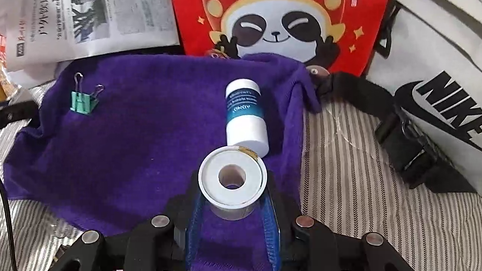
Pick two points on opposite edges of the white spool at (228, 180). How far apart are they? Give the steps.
True span ≈ 2.9 cm
Opposite edges: (201, 165), (259, 197)
Apparent span = sqrt((259 - 201)^2 + (197 - 165)^2) = 66 px
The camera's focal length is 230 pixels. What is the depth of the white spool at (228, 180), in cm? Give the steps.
Depth = focal length * true span / apparent span = 230 * 2.9 / 66 = 10.1 cm
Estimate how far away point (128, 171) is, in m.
0.21
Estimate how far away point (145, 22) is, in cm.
25.2
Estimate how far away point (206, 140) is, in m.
0.23
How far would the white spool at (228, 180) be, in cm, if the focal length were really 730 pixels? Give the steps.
Depth = focal length * true span / apparent span = 730 * 2.9 / 66 = 32.1 cm
